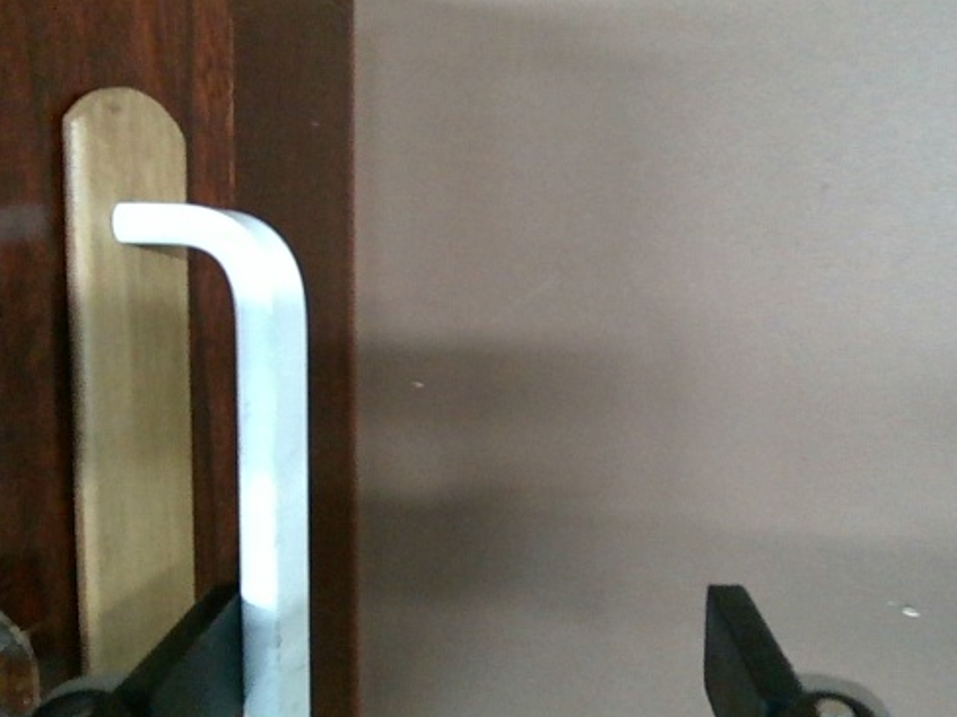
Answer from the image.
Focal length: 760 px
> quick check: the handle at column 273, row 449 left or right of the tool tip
left
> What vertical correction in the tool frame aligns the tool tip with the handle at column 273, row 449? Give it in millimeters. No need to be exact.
45 up
